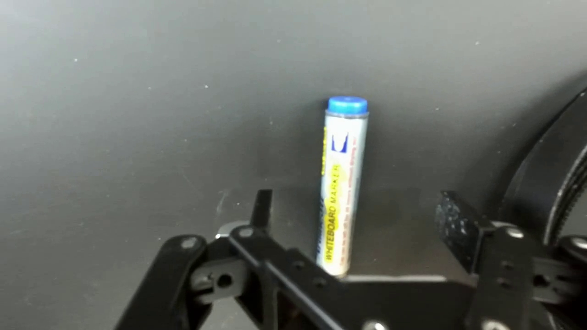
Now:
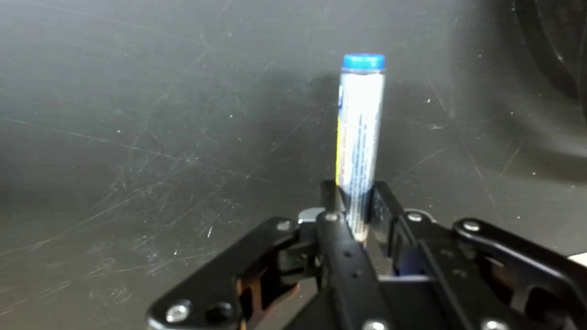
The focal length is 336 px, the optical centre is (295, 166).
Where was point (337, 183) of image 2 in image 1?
moved
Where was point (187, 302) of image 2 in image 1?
on the gripper
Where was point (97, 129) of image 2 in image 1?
out of view
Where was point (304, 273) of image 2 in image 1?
on the gripper
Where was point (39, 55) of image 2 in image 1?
out of view
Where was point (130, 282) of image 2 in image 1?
out of view
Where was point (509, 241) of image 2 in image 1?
on the gripper
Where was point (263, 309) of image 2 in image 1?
on the gripper
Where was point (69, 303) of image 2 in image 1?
out of view
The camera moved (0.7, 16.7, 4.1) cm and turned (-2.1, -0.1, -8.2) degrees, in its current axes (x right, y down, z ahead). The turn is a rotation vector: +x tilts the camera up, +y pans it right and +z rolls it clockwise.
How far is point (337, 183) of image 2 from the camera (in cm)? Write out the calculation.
In image 1: it moved, so can't triangulate
Estimated depth ≈ 16.4 cm
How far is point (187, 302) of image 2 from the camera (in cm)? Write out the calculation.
In image 1: it moves with the camera, so can't triangulate
Estimated depth ≈ 8.5 cm
